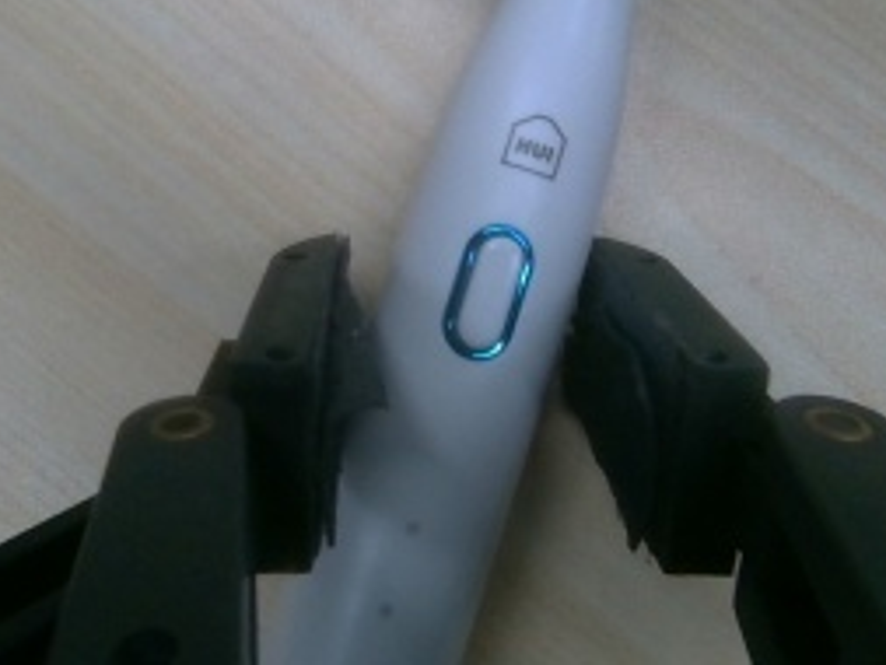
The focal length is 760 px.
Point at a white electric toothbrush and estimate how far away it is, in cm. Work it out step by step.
Location: (502, 215)
Endpoints: (407, 224), (578, 278)
Apparent size = √((578 − 407)² + (278 − 224)²) = 179 px
True size ≈ 2.1 cm
Distance = focal length × true size ÷ apparent size = 760 × 2.1 ÷ 179 = 8.9 cm
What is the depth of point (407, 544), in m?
0.084
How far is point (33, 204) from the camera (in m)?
0.119
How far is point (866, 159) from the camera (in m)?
0.115
